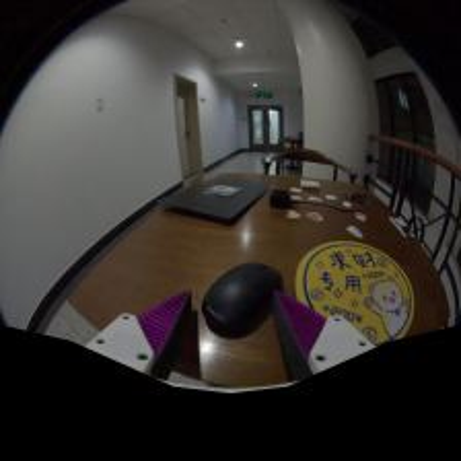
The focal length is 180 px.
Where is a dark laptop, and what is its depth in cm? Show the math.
Pixel: (223, 198)
Edge pixels: (165, 199), (256, 199)
Span in the image = 256 - 165 = 91 px
Physical span: about 24.5 cm
Depth = focal length * physical span / span in the image = 180 * 24.5 / 91 = 48.5 cm
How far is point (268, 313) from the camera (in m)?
0.180
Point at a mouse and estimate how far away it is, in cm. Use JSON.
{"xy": [239, 301], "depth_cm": 16.6}
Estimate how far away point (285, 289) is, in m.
0.215
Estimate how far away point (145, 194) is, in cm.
216.2
